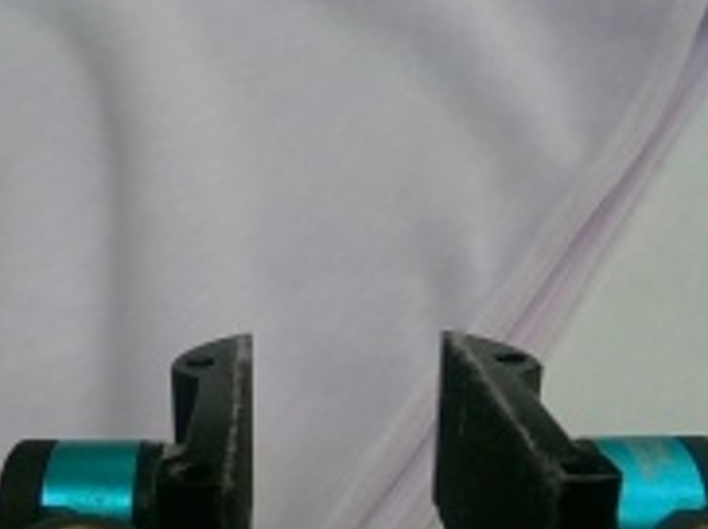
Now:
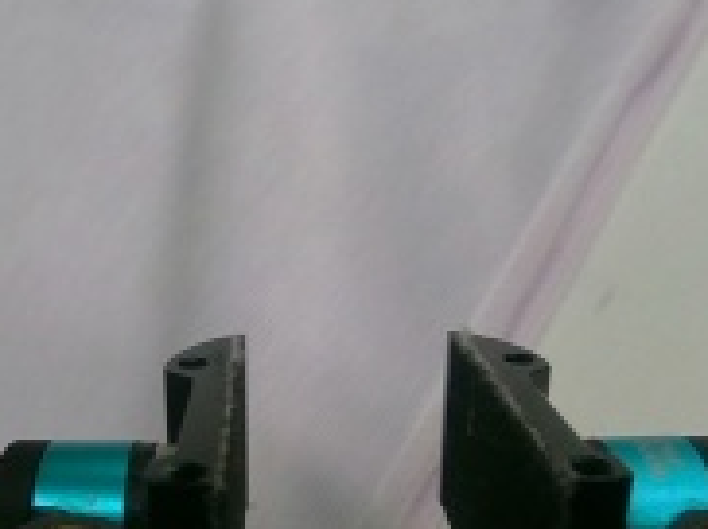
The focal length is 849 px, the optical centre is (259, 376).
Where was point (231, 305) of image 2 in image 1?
hidden
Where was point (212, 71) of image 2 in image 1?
[100, 250]
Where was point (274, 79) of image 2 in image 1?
[160, 263]
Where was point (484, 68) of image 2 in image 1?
[370, 265]
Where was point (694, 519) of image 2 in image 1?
on the gripper
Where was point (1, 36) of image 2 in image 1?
out of view
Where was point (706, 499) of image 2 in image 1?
on the gripper
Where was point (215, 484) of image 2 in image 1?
on the gripper
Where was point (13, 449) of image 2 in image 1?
on the gripper
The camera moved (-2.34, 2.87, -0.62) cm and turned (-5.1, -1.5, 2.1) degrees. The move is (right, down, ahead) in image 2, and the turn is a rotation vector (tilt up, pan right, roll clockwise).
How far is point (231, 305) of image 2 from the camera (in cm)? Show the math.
Match in image 1: hidden, so can't triangulate
Depth ≈ 17.1 cm
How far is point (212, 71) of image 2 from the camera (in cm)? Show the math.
Match in image 1: (100, 250)
Lens distortion: small
Corrected for the turn = (100, 250) rotated by (5.1, 1.5, -2.1) degrees = (114, 178)
Parallax in y = 178 − 71 = 107 px
Pixels from centre = 178 − 376 = -198 px
Depth = (focal length × move down − pixels from centre × move ahead) / parallax = (849 × 2.87 − (-198) × (-0.62)) / 107 = (2436.63 − 122.76) / 107 = 2313.87 / 107 = 21.6 cm
